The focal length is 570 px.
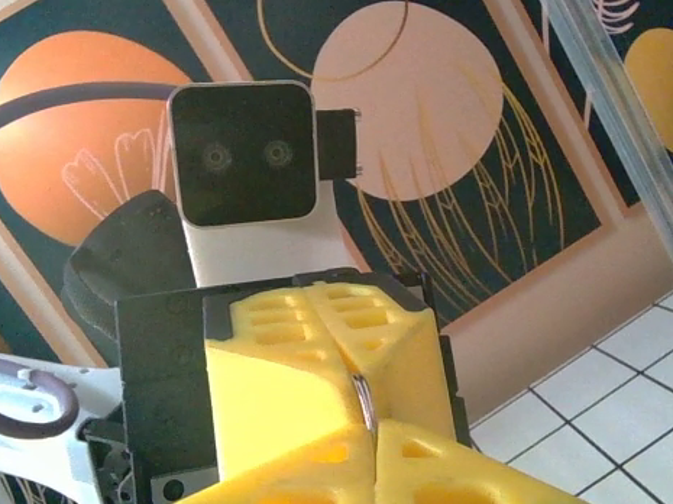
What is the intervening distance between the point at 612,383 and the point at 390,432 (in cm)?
65.4

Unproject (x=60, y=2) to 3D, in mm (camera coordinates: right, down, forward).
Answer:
(-325, -294, 679)

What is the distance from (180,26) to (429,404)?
0.692 metres

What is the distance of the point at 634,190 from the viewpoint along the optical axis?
2.548ft

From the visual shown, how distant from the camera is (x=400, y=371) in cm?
10.6

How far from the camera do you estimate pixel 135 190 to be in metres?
0.718

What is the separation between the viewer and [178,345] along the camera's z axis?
0.543 feet

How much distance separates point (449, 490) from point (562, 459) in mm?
591

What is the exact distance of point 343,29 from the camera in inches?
28.25

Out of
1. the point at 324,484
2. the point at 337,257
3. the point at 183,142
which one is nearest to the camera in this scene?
the point at 324,484

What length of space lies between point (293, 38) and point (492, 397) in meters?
0.542

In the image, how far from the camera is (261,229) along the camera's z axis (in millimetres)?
179

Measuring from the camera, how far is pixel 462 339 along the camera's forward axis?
0.780 m

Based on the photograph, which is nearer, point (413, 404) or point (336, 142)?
point (413, 404)

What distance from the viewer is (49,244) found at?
71.8 cm

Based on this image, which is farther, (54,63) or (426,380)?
(54,63)

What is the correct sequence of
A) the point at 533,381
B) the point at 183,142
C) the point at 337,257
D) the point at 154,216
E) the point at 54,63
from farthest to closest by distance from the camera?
the point at 533,381, the point at 54,63, the point at 154,216, the point at 337,257, the point at 183,142

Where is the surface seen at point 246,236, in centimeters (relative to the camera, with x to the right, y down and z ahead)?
(-2.8, -0.5, 17.9)

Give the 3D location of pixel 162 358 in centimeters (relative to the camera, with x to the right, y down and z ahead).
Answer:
(-4.9, 3.0, 16.4)

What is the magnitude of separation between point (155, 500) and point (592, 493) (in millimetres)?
483

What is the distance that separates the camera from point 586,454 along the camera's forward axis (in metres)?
0.573

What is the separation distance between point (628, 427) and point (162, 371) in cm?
55.2

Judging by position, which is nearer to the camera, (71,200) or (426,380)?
(426,380)
